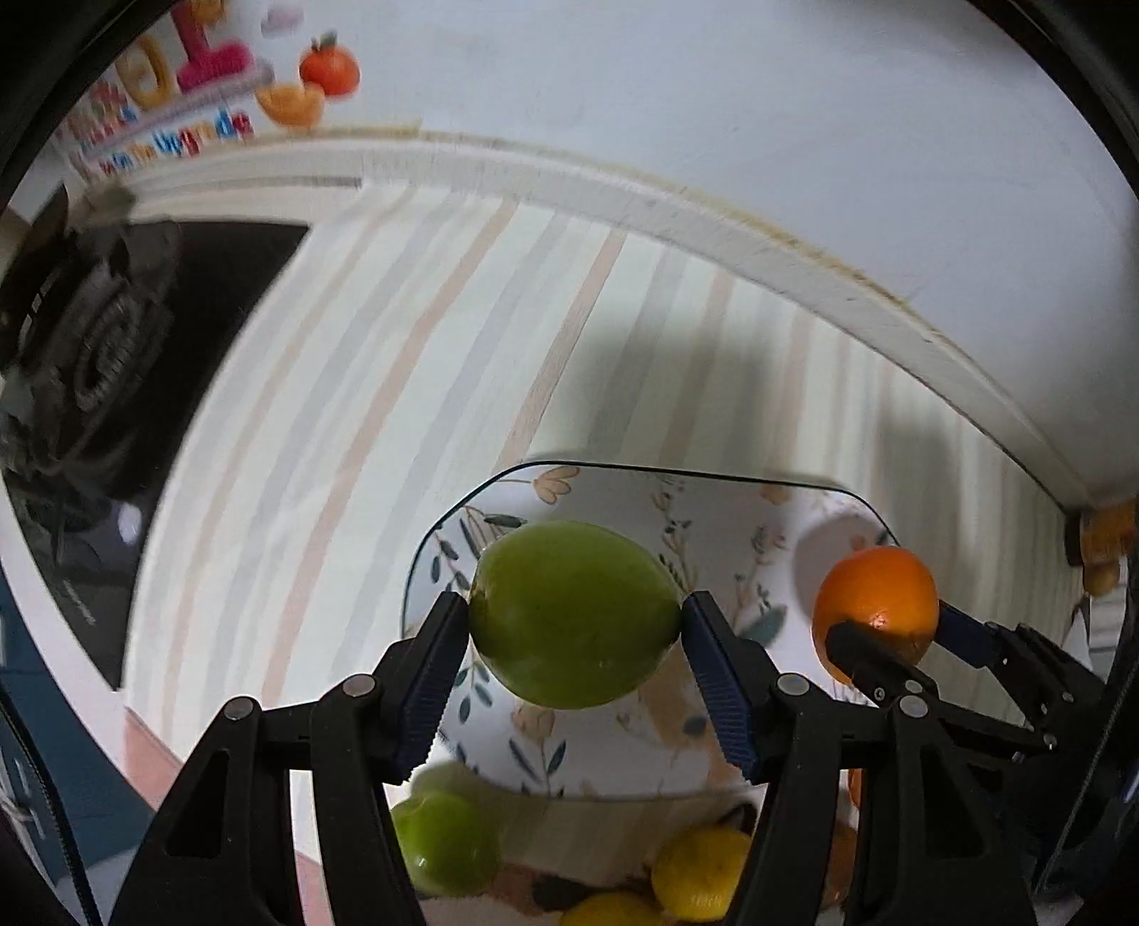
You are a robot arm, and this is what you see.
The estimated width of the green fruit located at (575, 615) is 5 centimeters.
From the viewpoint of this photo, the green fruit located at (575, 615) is 10 centimeters away.
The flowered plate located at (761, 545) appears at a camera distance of 21 centimeters.
